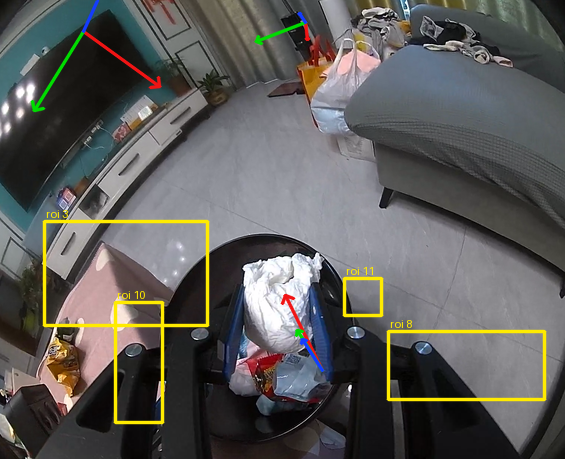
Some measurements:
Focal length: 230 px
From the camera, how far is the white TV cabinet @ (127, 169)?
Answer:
1.485 meters
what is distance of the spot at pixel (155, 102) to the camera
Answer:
1.655 meters
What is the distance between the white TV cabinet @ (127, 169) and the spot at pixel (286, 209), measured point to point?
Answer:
1.463 meters
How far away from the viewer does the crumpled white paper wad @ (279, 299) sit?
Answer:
0.111 meters
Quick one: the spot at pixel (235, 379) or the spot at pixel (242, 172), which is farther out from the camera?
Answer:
the spot at pixel (242, 172)
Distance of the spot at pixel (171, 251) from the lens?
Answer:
0.986 meters
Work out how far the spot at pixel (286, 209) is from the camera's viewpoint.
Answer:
0.863 meters
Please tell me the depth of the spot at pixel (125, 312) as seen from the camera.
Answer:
0.280 meters
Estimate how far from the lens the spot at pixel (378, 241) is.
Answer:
0.649 meters
